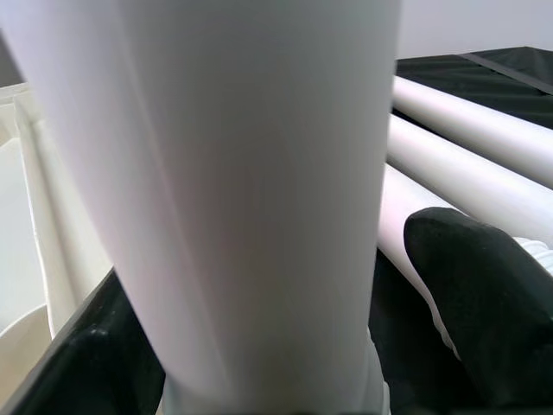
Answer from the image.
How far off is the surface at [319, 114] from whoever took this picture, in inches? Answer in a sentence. The range from the camera to the surface at [319, 114] is 2.0 in.
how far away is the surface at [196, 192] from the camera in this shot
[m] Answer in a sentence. The depth of the surface at [196, 192] is 0.053 m.
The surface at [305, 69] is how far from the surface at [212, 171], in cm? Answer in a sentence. The Euclidean distance from the surface at [212, 171] to the surface at [305, 69] measures 1.9 cm.
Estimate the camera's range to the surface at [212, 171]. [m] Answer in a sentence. Looking through the camera, the surface at [212, 171] is about 0.052 m away.
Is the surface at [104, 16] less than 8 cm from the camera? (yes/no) yes
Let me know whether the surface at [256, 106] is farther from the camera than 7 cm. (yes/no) no
